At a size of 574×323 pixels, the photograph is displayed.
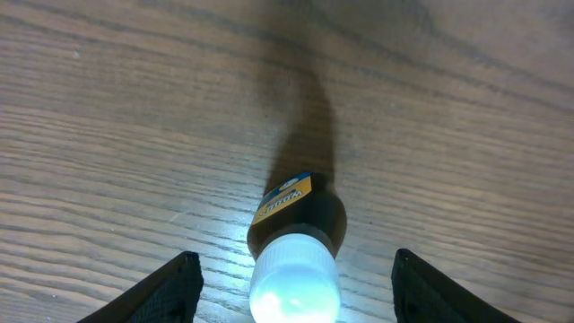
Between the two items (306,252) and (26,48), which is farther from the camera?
(26,48)

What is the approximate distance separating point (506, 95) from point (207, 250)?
0.23m

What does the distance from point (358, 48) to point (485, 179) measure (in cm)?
12.3

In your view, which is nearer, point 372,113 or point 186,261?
point 186,261

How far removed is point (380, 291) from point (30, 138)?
0.27 m

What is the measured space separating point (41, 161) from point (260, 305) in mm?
205

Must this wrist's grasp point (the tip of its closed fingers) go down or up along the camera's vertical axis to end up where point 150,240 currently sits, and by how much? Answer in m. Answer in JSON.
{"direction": "down", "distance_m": 0.023}

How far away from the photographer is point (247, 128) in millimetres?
196

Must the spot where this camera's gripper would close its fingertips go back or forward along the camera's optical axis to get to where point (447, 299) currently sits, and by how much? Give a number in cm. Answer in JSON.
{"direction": "back", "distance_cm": 3.0}

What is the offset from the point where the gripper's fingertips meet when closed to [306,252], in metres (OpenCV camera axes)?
(0.006, -0.004, 0.002)

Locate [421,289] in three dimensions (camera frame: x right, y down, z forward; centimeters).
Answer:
(3.5, 3.4, 7.8)

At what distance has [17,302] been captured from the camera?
22.2cm

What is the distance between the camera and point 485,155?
7.60 inches

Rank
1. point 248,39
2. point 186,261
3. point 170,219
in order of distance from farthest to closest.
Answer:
point 170,219, point 248,39, point 186,261

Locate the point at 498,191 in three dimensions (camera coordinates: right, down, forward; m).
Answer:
(0.142, 0.020, 0.197)

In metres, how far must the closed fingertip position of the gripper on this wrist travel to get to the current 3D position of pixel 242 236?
0.12

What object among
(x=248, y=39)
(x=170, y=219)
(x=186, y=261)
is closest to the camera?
(x=186, y=261)

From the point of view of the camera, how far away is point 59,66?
19.3 centimetres

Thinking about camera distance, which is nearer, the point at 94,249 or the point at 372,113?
the point at 372,113

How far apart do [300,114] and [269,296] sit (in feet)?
0.41

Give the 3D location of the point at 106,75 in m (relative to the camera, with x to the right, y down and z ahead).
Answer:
(-0.123, -0.058, 0.193)

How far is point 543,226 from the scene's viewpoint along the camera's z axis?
19.9cm

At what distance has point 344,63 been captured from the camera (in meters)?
0.19

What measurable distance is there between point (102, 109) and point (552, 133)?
30.0cm

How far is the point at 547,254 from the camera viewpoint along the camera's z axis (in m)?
0.20

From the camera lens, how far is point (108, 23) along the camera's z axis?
18.8cm

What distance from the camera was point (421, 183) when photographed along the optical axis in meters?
0.20
